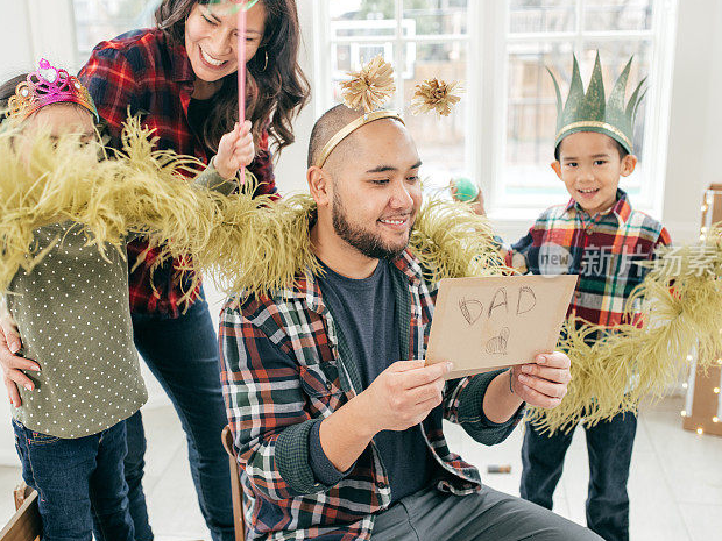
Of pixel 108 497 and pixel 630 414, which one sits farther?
pixel 630 414

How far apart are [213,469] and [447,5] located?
2.32 meters

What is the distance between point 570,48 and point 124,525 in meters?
2.75

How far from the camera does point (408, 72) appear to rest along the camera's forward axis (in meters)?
3.47

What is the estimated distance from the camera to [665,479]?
2.85 metres

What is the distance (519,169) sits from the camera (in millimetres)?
3608

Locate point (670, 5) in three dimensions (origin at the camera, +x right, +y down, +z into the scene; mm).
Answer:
(1291, -1111, 3220)

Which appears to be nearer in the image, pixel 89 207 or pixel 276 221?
pixel 89 207

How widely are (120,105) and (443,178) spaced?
2.07m

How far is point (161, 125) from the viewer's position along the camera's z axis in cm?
175

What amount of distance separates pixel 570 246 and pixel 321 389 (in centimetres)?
97

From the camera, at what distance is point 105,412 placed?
1493mm

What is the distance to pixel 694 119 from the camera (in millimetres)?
3187

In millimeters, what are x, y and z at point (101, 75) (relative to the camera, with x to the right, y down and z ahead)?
(-585, -442, 1689)

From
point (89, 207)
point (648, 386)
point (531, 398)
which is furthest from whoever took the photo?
point (648, 386)

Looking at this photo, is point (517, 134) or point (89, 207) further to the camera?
point (517, 134)

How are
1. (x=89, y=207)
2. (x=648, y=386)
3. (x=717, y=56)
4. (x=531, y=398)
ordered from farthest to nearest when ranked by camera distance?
(x=717, y=56) → (x=648, y=386) → (x=531, y=398) → (x=89, y=207)

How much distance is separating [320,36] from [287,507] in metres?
2.39

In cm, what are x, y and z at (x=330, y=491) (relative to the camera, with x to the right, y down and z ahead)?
(-6, 44, 152)

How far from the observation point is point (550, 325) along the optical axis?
1402mm

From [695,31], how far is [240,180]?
2.37 metres

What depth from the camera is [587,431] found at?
2.17 metres

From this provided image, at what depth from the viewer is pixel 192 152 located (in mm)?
1814
